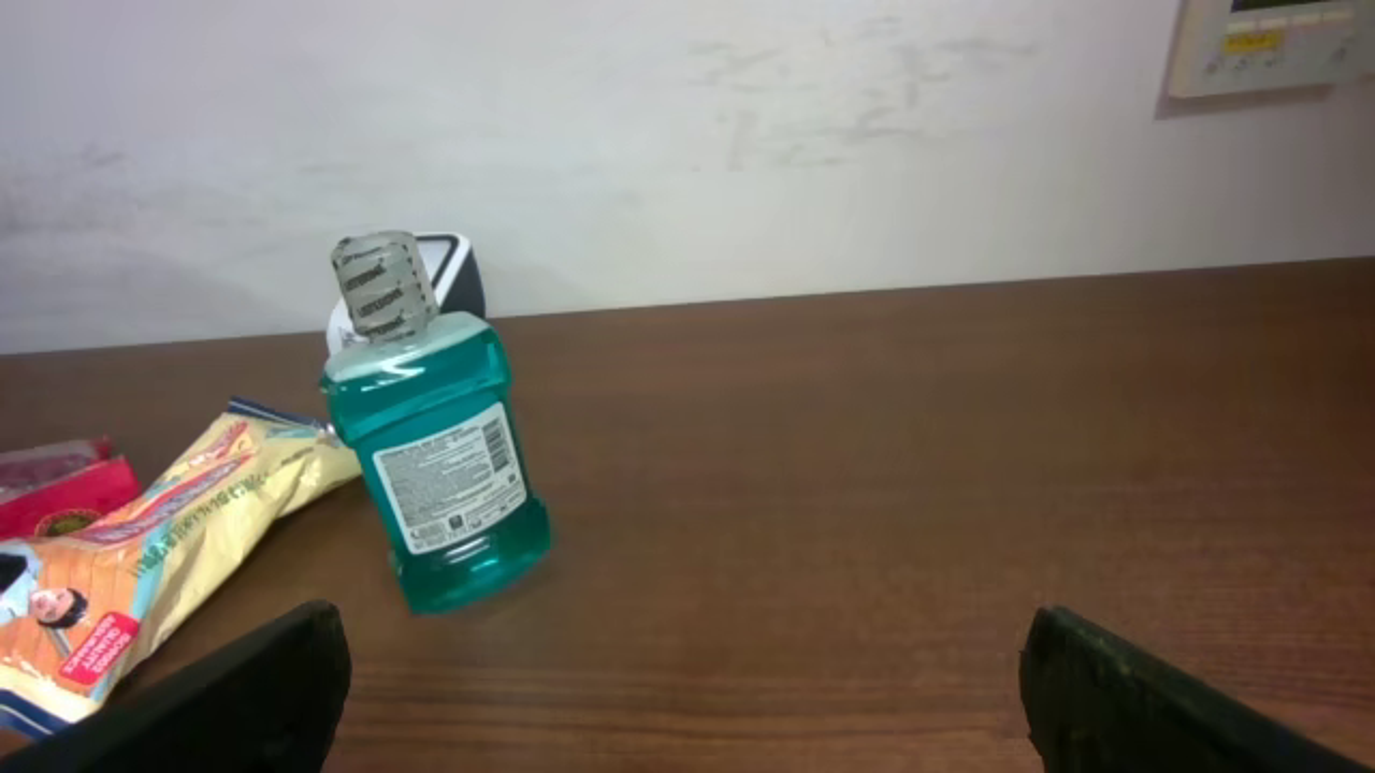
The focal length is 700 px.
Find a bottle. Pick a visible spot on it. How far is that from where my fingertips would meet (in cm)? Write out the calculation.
Where the fingertips would meet: at (679, 640), depth ≈ 9.5 cm
Bottle: at (417, 385), depth ≈ 28.0 cm
Forward = object depth − fingertip depth = 28.0 − 9.5 = 18.5 cm
Right of the fingertips ≈ -10.6 cm
Down from the fingertips ≈ -3.4 cm
Distance = √(forward² + right² + down²) = √(18.5² + (-10.6)² + (-3.4)²) = 21.6 cm
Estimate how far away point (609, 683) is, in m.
0.290
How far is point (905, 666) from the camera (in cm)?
28.3
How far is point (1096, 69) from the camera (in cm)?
52.1
